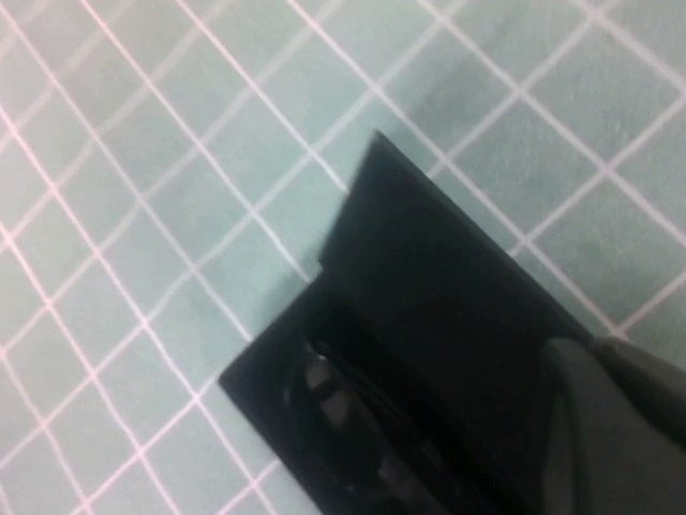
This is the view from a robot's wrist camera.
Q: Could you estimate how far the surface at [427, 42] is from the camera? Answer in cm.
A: About 28.5 centimetres from the camera.
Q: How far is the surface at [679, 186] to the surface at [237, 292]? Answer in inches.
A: The distance is about 7.4 inches.
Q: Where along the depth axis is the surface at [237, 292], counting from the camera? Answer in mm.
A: Somewhere near 302 millimetres.
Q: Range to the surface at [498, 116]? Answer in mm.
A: Roughly 268 millimetres from the viewpoint.
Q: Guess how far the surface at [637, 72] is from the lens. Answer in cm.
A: 25.1 centimetres from the camera.
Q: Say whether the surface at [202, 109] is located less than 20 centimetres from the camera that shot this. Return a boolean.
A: false
